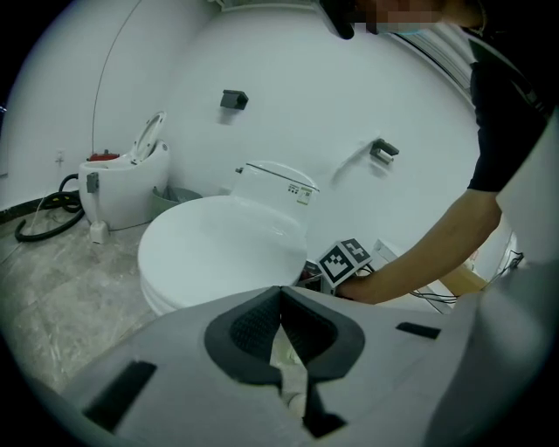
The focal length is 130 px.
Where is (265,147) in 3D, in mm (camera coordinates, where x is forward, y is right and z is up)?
(855, -93, 541)

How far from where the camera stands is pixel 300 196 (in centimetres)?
58.5

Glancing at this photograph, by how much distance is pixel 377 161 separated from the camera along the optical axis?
2.499 ft

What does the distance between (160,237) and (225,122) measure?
1.061 meters

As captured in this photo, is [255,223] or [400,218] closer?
[255,223]

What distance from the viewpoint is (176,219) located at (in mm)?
237

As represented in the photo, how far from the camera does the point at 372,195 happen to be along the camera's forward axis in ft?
2.724

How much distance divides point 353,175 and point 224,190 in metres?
0.969

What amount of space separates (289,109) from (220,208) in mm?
887

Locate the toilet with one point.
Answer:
(219, 249)

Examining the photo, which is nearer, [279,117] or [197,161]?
[279,117]

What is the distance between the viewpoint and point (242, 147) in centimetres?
87.4

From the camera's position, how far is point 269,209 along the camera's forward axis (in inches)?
20.26

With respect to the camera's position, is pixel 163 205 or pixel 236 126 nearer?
pixel 163 205

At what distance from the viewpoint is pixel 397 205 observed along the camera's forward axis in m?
0.811

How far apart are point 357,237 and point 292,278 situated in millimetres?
915

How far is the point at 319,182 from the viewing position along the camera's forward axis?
2.845 feet

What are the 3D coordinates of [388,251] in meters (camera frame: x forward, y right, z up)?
(0.639, 0.652, -0.171)
